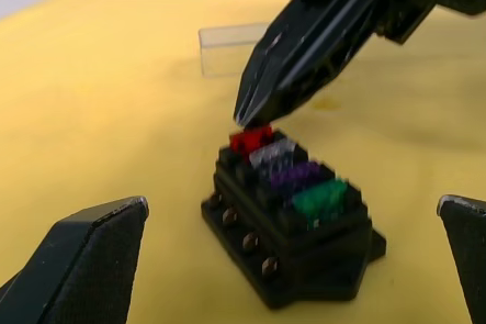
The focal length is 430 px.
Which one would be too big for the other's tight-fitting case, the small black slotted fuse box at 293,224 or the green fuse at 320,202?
the small black slotted fuse box

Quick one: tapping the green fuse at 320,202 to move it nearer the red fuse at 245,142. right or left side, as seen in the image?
right

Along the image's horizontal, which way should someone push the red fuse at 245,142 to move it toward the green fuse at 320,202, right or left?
right

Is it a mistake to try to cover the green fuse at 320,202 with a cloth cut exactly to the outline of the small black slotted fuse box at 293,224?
no

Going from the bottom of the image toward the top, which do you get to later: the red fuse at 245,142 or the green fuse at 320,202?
the red fuse

